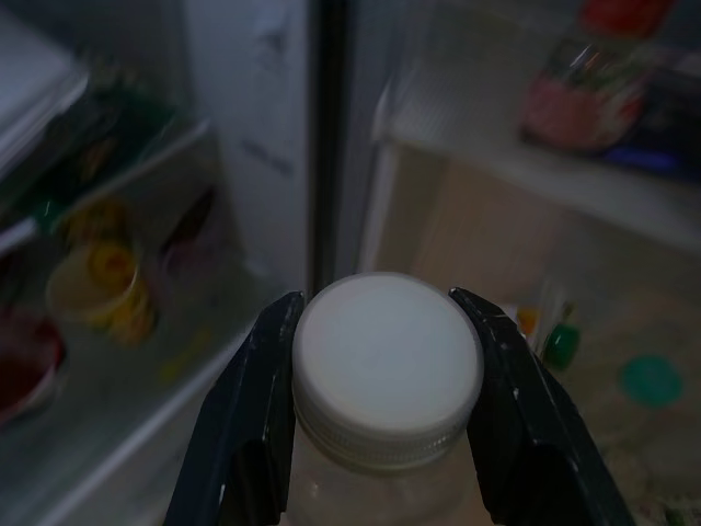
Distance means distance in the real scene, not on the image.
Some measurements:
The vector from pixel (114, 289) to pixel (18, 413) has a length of 5 inches.
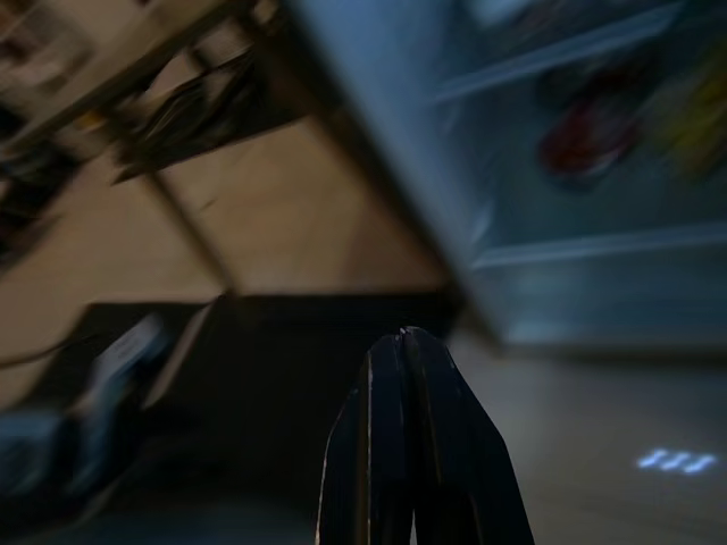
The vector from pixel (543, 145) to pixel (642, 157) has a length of 5 inches.
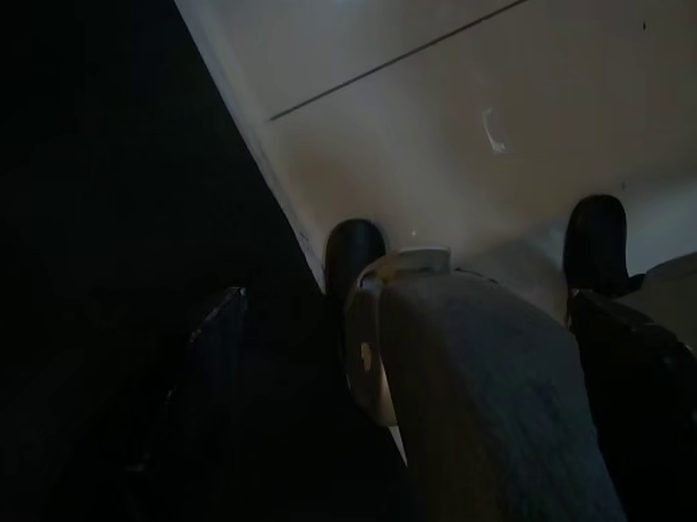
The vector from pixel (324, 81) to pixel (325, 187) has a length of 4 inches.
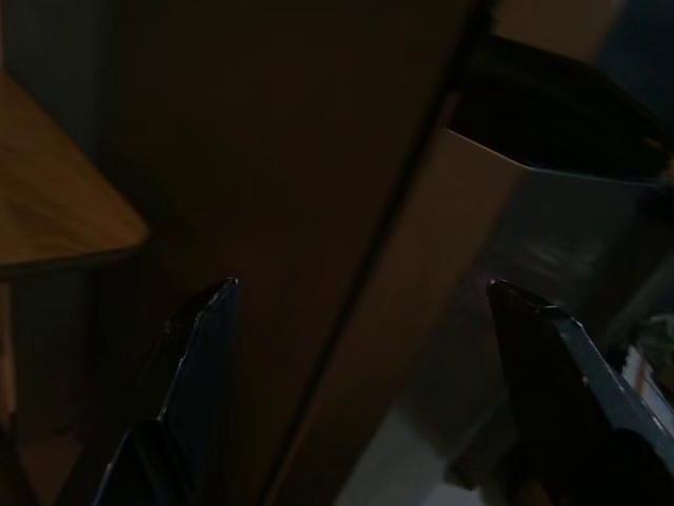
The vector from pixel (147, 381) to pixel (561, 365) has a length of 3 inches.
